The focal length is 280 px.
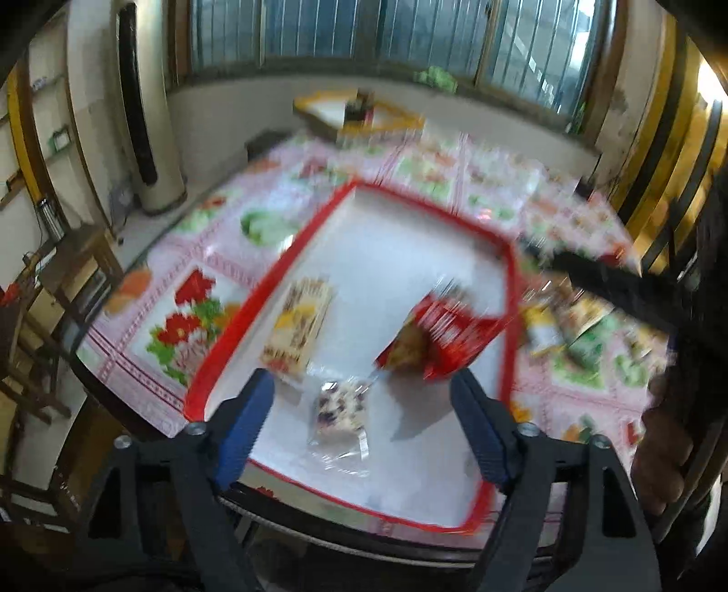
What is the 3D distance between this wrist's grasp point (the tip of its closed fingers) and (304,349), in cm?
6.5

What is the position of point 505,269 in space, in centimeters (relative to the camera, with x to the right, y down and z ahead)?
(15.5, -3.4, 27.2)

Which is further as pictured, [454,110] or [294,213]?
[454,110]

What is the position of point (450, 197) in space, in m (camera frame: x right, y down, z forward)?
(0.137, -0.159, 0.394)

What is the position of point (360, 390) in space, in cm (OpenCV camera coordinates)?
(-0.1, 5.6, 17.0)

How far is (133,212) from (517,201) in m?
2.297

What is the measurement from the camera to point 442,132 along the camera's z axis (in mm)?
589

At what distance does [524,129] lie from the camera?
101.2cm

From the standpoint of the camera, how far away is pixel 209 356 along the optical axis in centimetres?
16.2

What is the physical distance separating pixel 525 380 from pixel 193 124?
2.074m

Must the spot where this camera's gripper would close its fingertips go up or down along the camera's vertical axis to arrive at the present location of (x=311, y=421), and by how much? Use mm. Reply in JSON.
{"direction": "down", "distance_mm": 44}

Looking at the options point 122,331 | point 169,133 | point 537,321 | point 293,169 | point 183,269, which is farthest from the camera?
point 169,133

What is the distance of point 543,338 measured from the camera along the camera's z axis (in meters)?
0.233

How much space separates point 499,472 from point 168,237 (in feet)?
1.037

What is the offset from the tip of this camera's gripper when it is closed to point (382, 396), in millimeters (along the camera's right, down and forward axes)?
(15, 31, 56)

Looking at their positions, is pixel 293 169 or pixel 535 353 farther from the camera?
pixel 293 169

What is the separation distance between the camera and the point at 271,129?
1.333m

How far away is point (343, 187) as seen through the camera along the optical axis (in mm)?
279

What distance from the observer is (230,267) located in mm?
225

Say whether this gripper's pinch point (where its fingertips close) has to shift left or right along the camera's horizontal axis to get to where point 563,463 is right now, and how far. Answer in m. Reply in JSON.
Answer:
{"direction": "right", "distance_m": 0.057}

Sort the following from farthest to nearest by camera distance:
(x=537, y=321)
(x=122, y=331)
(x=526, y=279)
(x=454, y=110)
(x=454, y=110)
(x=526, y=279)
(x=537, y=321)
(x=122, y=331)

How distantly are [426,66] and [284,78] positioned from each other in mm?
739

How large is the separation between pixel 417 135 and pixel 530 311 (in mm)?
384

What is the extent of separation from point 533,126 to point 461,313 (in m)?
1.414

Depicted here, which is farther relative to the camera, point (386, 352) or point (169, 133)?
point (169, 133)

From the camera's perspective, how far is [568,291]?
0.864 ft

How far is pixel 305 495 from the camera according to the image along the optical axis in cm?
14.5
